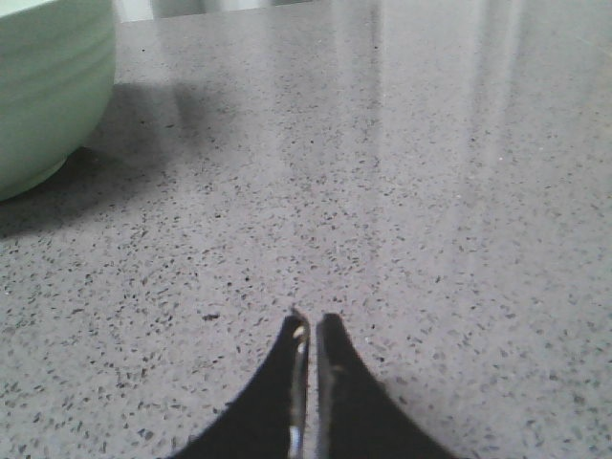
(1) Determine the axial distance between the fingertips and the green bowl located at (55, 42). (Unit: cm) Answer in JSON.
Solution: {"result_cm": 12.0}
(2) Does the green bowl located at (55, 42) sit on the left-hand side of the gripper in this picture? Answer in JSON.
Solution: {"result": true}
